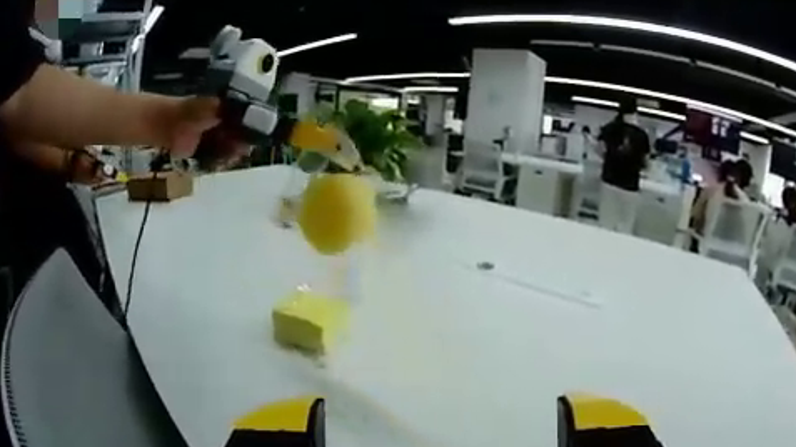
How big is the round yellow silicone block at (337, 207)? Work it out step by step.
Real size ≈ 7.2 cm
Opposite edges: (337, 174), (337, 252)
Size in pixels = 252 - 174 = 78 px
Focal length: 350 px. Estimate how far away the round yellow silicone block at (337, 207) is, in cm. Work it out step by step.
Distance from the camera = focal length · real size / size in pixels = 350 · 7.2 / 78 = 32.3 cm
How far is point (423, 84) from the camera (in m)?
5.480
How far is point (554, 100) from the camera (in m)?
5.628
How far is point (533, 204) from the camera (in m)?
3.325
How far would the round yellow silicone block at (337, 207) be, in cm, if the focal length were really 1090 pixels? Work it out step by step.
Distance from the camera = focal length · real size / size in pixels = 1090 · 7.2 / 78 = 100.6 cm
